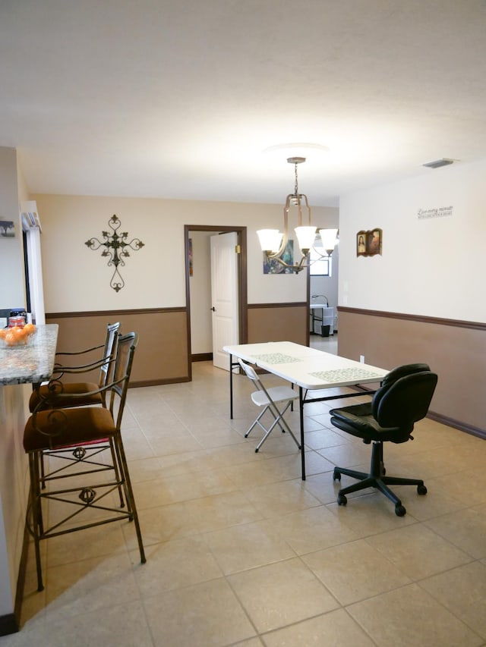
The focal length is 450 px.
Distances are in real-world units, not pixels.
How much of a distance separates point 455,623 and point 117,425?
5.65 feet

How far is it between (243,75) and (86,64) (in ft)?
2.33

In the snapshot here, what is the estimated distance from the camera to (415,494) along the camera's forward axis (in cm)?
295

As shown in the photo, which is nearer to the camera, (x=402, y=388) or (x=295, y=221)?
(x=402, y=388)

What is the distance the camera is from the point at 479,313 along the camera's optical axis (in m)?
3.90

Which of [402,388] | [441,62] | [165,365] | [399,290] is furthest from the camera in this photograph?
[165,365]

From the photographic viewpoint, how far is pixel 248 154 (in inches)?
141

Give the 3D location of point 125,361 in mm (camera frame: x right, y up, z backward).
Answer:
(-633, -205, -2443)

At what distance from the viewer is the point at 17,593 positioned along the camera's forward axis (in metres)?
1.97

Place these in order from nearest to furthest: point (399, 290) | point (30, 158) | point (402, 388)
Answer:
point (402, 388) < point (30, 158) < point (399, 290)

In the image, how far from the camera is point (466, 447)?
12.2ft

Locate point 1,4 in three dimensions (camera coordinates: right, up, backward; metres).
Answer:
(-0.82, 1.09, -1.55)

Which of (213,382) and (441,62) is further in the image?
(213,382)

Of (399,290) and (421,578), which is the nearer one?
(421,578)

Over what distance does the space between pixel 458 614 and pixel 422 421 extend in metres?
2.60

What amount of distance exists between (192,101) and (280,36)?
78 cm

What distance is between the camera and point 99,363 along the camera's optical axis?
2.61 m

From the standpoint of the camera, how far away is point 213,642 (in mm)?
1798

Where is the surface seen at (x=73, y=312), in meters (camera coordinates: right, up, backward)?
(-2.01, 0.13, -5.36)

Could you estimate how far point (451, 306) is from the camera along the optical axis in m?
4.18

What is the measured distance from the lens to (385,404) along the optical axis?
99.8 inches

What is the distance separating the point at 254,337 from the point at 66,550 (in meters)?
4.21

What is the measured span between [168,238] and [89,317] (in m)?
1.37
